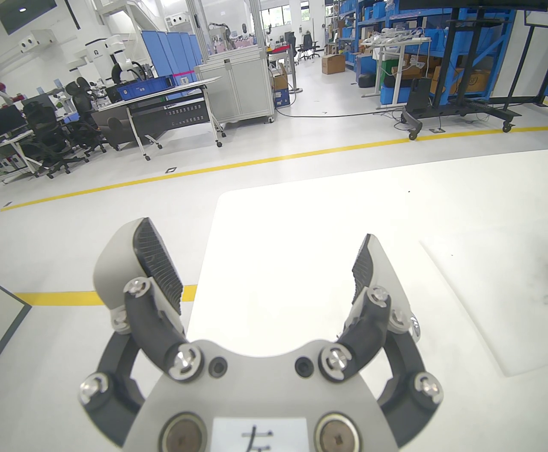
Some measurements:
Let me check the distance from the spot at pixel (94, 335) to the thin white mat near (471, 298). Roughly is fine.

Somewhere around 1.5 meters.

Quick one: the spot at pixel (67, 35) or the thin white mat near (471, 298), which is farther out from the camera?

the spot at pixel (67, 35)

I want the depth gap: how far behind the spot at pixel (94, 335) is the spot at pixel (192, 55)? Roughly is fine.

Around 5.2 meters deeper.

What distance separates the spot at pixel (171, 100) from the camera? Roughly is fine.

It's roughly 2.4 meters from the lens.

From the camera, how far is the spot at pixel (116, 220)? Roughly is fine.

Depth: 1.8 meters.

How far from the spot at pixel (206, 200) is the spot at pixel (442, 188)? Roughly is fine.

About 1.7 meters, straight-line.

